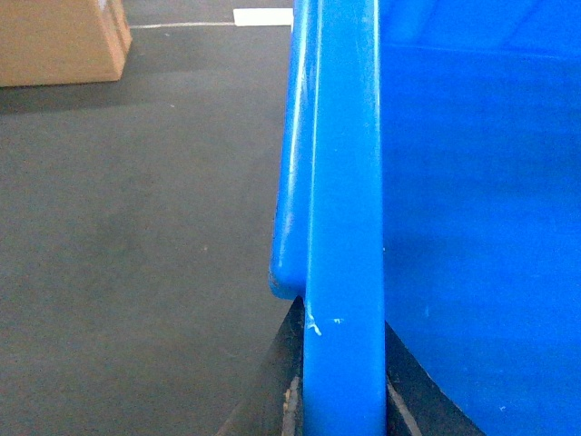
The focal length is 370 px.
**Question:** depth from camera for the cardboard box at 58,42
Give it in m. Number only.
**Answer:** 0.660

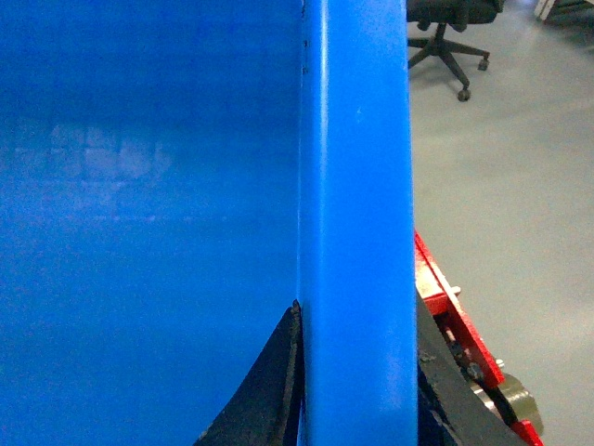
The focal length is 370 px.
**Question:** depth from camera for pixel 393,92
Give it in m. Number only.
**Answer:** 0.069

